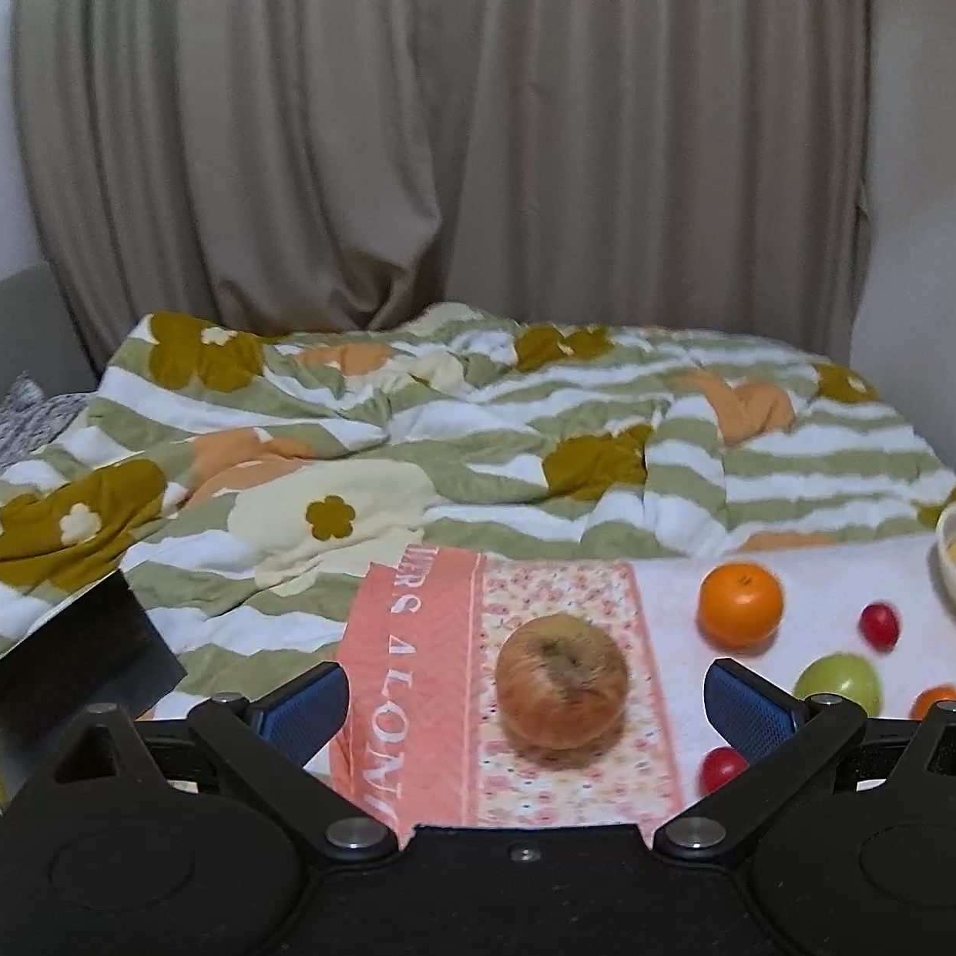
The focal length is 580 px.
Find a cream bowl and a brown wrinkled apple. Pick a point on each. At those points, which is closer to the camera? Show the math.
Cream bowl: pixel (952, 594), depth ≈ 36.8 cm
Brown wrinkled apple: pixel (563, 682), depth ≈ 27.0 cm
Comparison: 27.0 < 36.8
Closer to the camera: brown wrinkled apple
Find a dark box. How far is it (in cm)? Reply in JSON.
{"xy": [85, 655], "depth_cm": 54.5}
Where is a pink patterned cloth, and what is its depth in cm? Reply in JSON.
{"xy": [420, 671], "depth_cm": 33.6}
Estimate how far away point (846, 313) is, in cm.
128.4
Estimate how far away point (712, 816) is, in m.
0.07
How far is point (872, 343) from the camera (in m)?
1.23
